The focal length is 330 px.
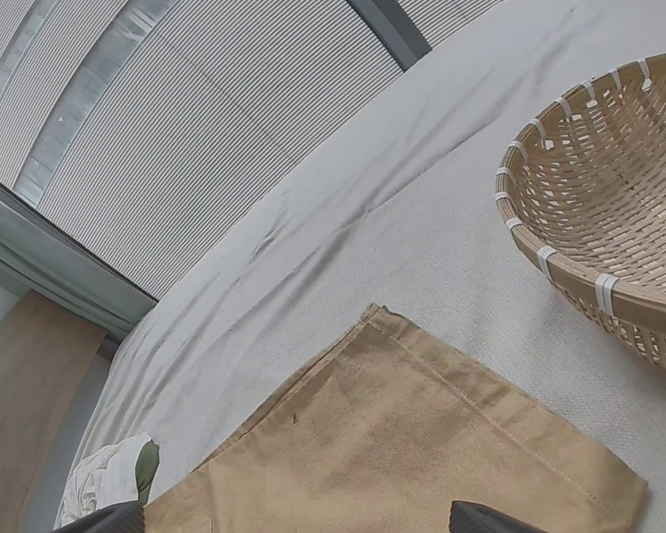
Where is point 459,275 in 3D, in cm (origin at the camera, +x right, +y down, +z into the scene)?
(10.9, 0.5, 28.1)

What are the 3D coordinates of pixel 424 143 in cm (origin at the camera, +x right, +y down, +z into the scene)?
(14.1, -19.1, 51.0)

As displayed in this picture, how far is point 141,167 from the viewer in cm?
111.8

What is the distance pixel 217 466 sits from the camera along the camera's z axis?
0.29 meters

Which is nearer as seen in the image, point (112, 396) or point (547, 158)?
point (547, 158)

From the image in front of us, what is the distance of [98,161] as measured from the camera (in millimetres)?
1069

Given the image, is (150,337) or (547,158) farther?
(150,337)

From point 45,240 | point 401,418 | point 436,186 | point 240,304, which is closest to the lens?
point 401,418

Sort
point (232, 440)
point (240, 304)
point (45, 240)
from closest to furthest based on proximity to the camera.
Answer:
point (232, 440)
point (240, 304)
point (45, 240)

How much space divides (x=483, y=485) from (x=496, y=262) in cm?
17.4

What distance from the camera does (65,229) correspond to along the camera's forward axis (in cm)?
112.7

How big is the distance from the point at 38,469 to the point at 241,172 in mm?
1210

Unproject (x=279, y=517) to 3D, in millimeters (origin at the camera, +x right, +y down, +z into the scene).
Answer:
(-38, 188, 202)

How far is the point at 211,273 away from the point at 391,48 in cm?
95.3

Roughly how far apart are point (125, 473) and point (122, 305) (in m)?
0.97

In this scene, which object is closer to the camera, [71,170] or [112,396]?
[112,396]

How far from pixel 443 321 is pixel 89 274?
1335 millimetres

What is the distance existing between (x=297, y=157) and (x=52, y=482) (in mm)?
1371

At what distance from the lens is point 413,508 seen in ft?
0.52

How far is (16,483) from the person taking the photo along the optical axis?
1.793 feet

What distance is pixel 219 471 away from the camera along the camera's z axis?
281 mm

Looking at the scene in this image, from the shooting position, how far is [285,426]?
0.921ft

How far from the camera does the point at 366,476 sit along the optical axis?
19.6 centimetres
